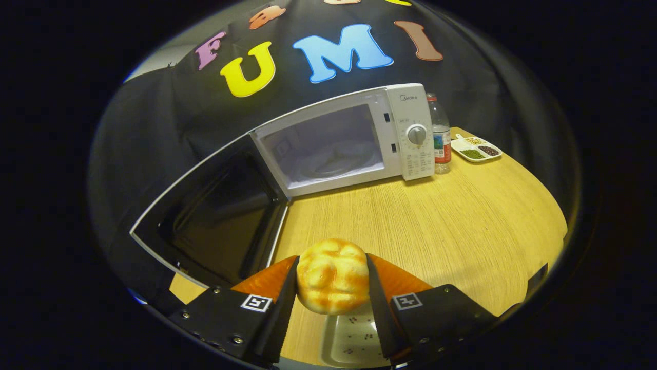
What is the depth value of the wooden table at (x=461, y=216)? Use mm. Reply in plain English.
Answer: The range from the camera to the wooden table at (x=461, y=216) is 232 mm.
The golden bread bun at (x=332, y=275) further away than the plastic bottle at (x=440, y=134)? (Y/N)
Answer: N
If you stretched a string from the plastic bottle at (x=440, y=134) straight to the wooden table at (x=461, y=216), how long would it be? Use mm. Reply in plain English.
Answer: distance from the plastic bottle at (x=440, y=134) to the wooden table at (x=461, y=216) is roughly 200 mm
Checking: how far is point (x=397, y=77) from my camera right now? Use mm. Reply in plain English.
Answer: As far as I can tell, point (x=397, y=77) is 468 mm from the camera.
